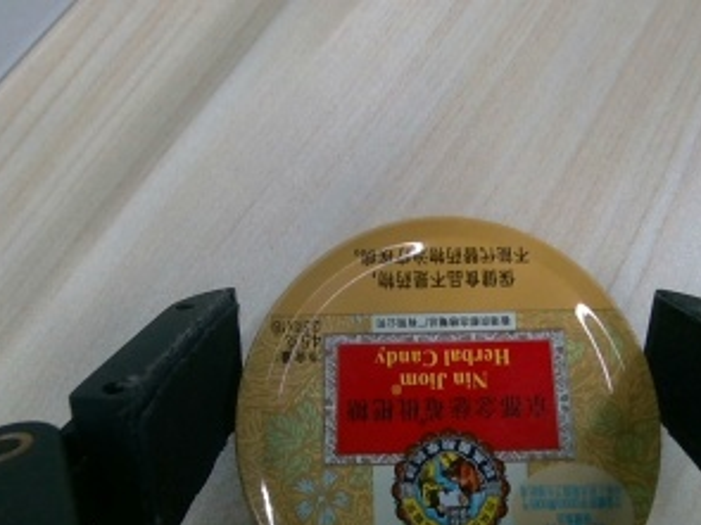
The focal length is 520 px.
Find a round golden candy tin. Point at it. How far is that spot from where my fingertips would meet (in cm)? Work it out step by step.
Where the fingertips would meet: pixel (441, 319), depth ~ 11.4 cm
Round golden candy tin: pixel (447, 419), depth ~ 8.5 cm
Ahead = object depth - fingertip depth = 8.5 - 11.4 = -2.9 cm
Right of the fingertips ~ -0.1 cm
Down from the fingertips ~ 1.5 cm
Distance = sqrt(ahead**2 + right**2 + down**2) = sqrt((-2.9)**2 + (-0.1)**2 + 1.5**2) = 3.3 cm
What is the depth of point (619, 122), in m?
0.127
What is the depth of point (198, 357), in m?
0.075
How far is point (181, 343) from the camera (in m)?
0.073
